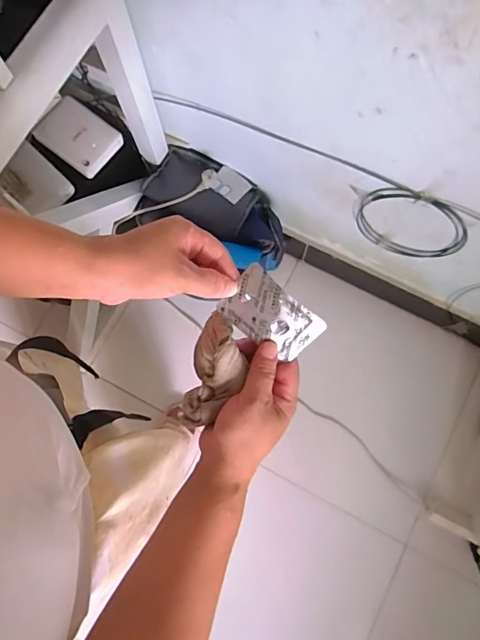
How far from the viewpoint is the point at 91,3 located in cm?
65.0

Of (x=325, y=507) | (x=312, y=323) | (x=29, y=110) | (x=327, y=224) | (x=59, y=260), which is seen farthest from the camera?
(x=325, y=507)

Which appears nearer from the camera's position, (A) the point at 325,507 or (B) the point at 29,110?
(B) the point at 29,110

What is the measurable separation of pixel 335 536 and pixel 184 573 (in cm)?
100.4

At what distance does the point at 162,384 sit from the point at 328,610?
2.427 ft

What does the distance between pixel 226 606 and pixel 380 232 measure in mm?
1123

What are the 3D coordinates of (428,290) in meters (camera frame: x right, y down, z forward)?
(0.487, -0.077, 1.112)

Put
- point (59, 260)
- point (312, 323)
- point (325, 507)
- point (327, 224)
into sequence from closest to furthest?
point (59, 260) < point (312, 323) < point (327, 224) < point (325, 507)

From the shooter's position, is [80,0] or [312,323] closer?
[312,323]

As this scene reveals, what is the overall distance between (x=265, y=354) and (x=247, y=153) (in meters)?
0.717

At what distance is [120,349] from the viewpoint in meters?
1.245

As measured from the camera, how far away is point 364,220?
38.01 inches

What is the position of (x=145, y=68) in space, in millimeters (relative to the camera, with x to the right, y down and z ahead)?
(-191, -506, 864)

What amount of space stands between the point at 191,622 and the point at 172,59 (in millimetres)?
886

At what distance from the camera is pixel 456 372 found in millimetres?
1180

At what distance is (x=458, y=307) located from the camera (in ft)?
3.618

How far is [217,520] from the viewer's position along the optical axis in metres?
0.332

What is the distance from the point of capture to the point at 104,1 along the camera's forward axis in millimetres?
654

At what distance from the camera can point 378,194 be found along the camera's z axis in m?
0.853

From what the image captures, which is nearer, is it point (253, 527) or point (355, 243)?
point (355, 243)

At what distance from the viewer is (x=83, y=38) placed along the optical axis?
0.664 m

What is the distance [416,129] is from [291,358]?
1.718ft

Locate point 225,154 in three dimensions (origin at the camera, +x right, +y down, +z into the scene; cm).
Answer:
(-3.3, -39.0, 101.3)
